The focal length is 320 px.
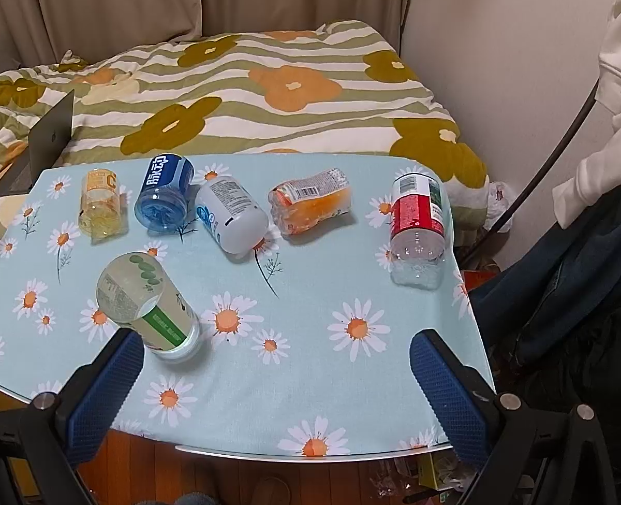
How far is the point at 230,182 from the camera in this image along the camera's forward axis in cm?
35.0

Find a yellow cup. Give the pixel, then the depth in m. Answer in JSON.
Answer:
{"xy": [99, 202], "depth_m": 0.327}

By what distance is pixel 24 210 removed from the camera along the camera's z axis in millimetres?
378

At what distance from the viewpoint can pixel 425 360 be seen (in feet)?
0.339

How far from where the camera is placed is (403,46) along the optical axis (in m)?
1.282

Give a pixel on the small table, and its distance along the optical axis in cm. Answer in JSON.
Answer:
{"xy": [325, 450], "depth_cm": 24.9}

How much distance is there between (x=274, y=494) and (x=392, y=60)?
1.505 metres

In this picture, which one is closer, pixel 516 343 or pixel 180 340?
pixel 180 340

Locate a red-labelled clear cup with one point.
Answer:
(418, 226)

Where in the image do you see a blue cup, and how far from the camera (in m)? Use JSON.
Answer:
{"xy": [165, 195], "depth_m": 0.331}

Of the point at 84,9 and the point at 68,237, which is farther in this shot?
the point at 84,9

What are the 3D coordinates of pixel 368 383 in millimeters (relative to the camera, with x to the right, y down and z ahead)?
(59, 128, 290)

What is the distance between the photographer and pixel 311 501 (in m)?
0.765

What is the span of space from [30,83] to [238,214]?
1.347 meters

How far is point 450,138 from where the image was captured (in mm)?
614

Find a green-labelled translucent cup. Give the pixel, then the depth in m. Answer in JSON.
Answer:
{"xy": [149, 303], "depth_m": 0.211}

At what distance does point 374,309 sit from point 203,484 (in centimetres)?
83.2

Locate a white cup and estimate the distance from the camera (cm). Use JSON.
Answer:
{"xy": [230, 212], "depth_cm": 32.1}

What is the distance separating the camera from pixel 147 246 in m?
0.360

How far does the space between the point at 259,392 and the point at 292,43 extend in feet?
4.326

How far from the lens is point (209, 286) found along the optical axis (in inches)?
13.27

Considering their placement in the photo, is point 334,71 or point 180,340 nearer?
point 180,340

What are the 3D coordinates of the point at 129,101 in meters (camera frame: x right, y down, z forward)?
(-0.612, -0.523, 0.872)
